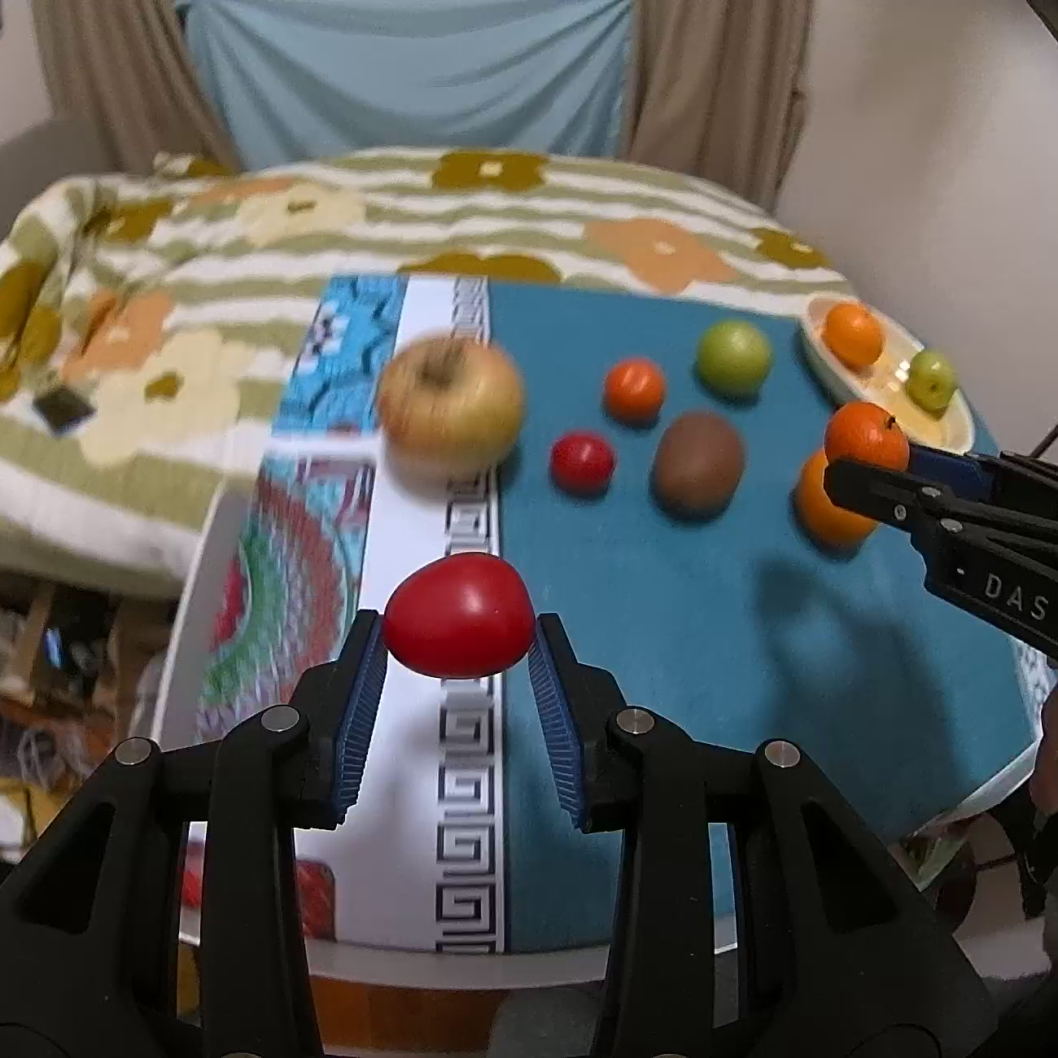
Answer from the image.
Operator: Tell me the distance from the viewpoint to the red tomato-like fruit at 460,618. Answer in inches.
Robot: 4.2 in
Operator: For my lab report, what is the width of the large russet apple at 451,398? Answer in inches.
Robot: 2.7 in
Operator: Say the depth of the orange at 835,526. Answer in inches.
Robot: 8.4 in
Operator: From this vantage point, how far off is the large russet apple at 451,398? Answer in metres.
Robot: 0.217 m
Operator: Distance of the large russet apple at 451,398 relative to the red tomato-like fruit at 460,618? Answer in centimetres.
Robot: 13.1 cm
